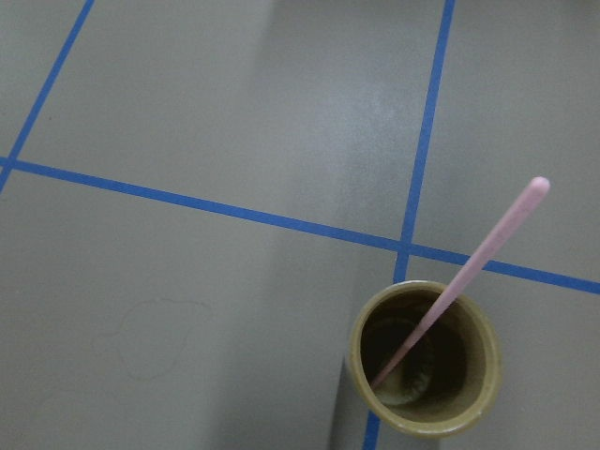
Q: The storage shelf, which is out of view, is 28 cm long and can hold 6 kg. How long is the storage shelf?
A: The storage shelf is 28 cm long.
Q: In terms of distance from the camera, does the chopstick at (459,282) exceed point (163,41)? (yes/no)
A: No
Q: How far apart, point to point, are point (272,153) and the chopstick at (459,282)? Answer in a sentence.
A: The distance separating point (272,153) and the chopstick at (459,282) is roughly 246 mm.
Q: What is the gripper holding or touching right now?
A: No gripper is visible in the photo, and nothing is seen being held or touched.
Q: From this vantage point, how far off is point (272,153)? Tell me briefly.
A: The picture puts point (272,153) at a depth of 421 mm.
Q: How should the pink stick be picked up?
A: Grasp it near its raised free end and lift it out along its slant so the container doesn't tip.
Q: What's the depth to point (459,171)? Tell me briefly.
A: From the lens, point (459,171) is about 402 mm away.
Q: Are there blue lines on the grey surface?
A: Yes, blue lines cross the grey surface.
